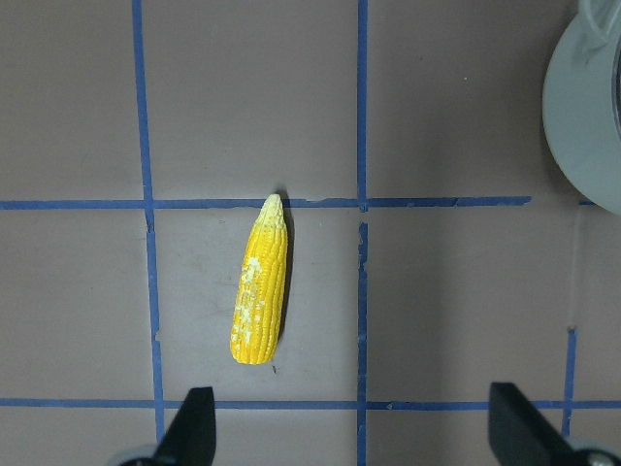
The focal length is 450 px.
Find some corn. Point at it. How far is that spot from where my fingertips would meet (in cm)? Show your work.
Where the fingertips would meet: at (348, 396), depth ≈ 16.0 cm
Corn: at (255, 329), depth ≈ 47.3 cm
Ahead = object depth − fingertip depth = 47.3 − 16.0 = 31.3 cm
Right of the fingertips ≈ -7.3 cm
Down from the fingertips ≈ 4.2 cm
Straight-line distance = √(ahead² + right² + down²) = √(31.3² + (-7.3)² + 4.2²) = 32.4 cm
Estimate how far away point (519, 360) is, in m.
0.52
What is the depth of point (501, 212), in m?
0.49
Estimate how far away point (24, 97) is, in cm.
49.1
